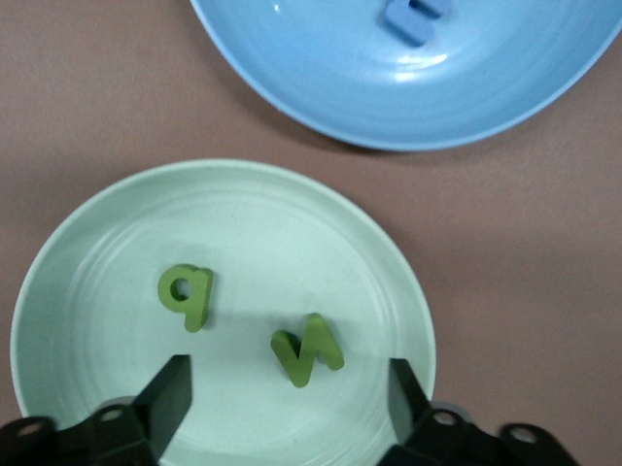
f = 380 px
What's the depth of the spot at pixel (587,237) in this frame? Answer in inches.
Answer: 7.6 inches.
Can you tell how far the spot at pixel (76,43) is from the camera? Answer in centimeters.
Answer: 17.3 centimeters.
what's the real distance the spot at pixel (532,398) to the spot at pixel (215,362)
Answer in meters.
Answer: 0.177 meters.
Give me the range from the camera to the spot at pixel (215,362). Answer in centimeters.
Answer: 19.8 centimeters.
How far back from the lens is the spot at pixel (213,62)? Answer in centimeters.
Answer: 17.6 centimeters.
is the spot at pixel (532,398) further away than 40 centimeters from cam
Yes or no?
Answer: No.
